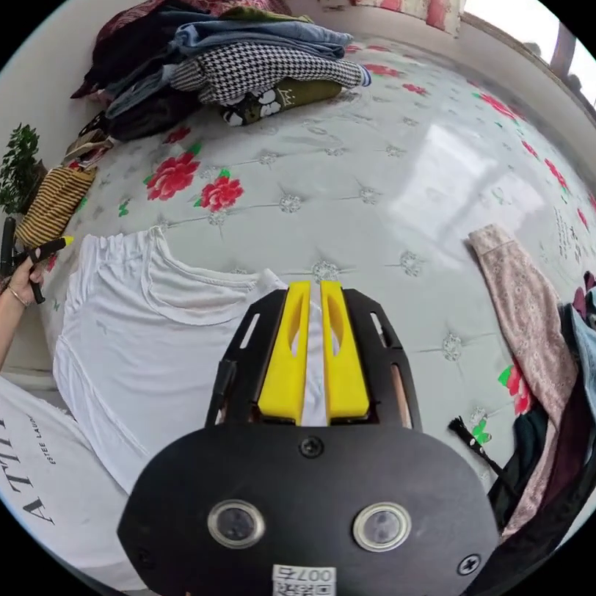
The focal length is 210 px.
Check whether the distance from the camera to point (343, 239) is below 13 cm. no
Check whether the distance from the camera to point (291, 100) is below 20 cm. no
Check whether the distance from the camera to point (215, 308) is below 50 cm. yes
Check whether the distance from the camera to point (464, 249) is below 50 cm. yes
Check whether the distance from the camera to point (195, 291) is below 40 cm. yes
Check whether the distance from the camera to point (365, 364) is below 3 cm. no
